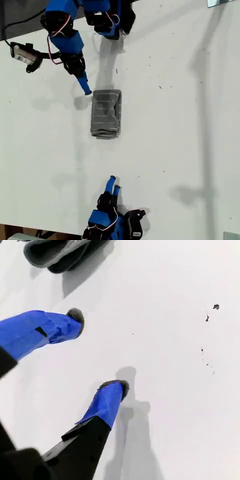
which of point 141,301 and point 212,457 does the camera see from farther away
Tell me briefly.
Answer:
It would be point 141,301.
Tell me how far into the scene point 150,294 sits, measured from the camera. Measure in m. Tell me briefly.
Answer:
About 0.169 m from the camera.
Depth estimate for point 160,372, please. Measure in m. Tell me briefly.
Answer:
0.143 m.
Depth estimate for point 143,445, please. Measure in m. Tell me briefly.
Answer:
0.138 m, roughly.
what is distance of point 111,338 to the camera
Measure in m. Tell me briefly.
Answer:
Looks like 0.184 m.
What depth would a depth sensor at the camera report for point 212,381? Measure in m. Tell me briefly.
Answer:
It's roughly 0.119 m from the lens.
